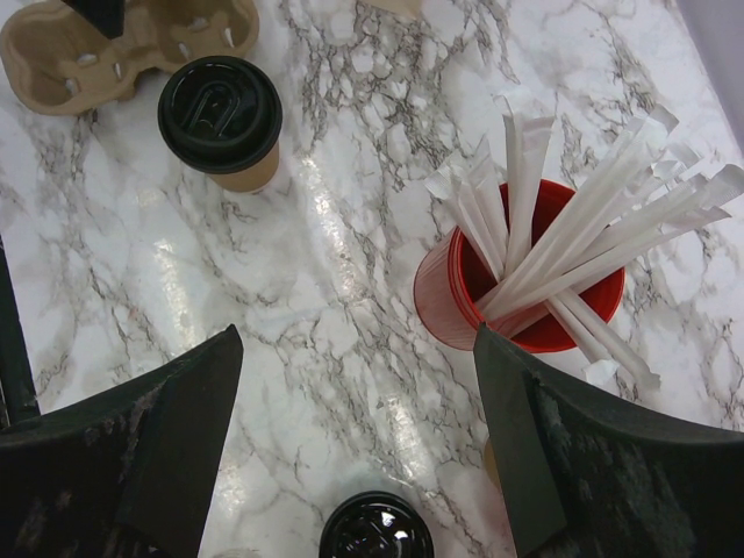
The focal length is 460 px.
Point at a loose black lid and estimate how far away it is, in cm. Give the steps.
Location: (374, 529)
Edge pixels: (326, 524), (424, 524)
Size in pixels = 424 − 326 = 98 px
Physical size ≈ 7.8 cm
Depth = focal length × physical size ÷ size in pixels = 460 × 7.8 ÷ 98 = 36.6 cm
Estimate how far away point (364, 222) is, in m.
0.424
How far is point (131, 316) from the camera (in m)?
0.396
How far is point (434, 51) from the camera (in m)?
0.456
